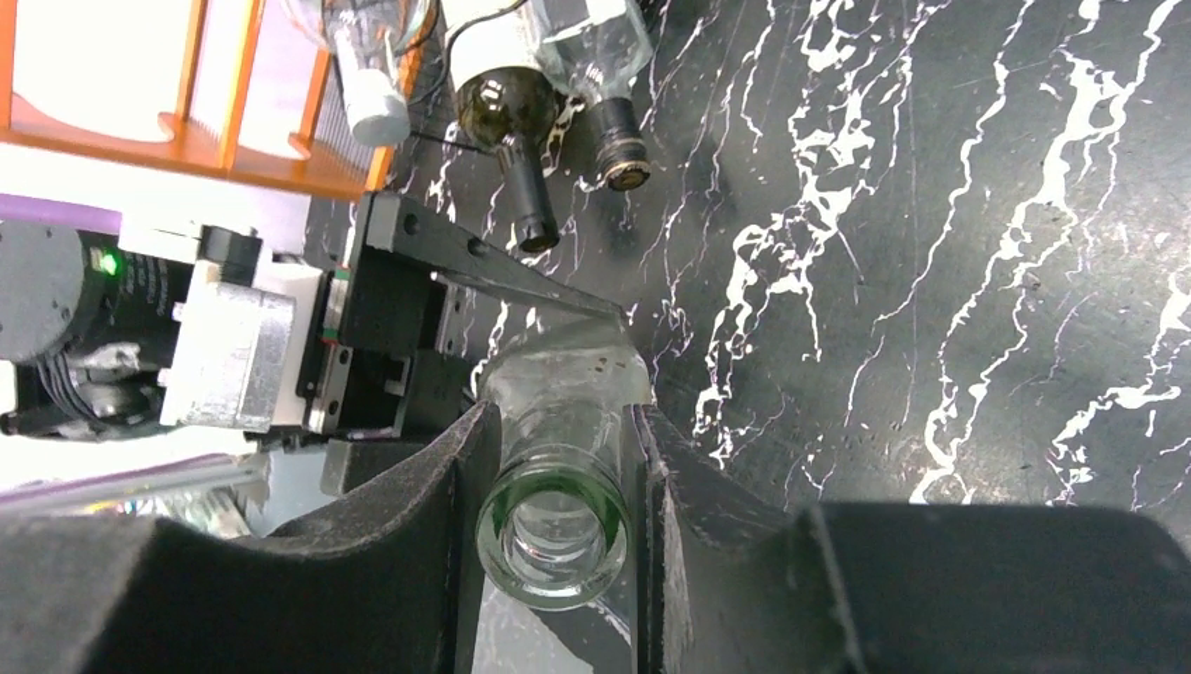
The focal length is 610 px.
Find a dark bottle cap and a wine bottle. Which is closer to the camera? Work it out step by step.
Dark bottle cap: pixel (622, 157), depth: about 35.1 cm
Wine bottle: pixel (506, 98), depth: about 41.9 cm
Comparison: 35.1 < 41.9
Answer: dark bottle cap
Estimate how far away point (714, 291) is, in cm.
38.9
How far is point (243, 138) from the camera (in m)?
0.58
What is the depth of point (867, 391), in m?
0.33
